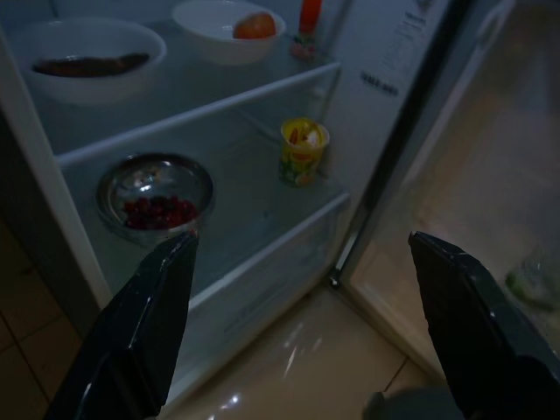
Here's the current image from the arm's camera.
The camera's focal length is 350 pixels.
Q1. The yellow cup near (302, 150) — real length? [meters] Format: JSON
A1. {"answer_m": 0.113}

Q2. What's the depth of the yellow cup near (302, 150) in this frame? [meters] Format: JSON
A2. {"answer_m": 0.583}

